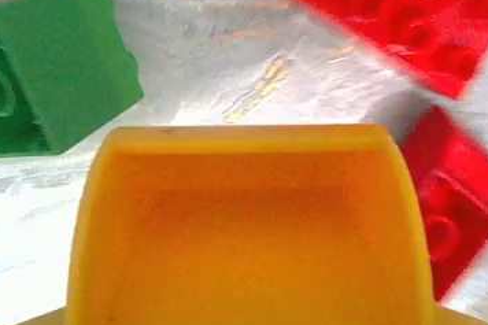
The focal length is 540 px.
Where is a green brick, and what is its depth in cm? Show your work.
Position in the image: (36, 70)
Edges: (7, 2), (63, 150)
Apparent size = sqrt((63 - 7)^2 + (150 - 2)^2) = 158 px
Physical size ≈ 3.0 cm
Distance from the camera = focal length * physical size / apparent size = 540 * 3.0 / 158 = 10.3 cm
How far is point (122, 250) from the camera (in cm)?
6.9
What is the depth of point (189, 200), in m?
0.078
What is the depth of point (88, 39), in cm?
11.5
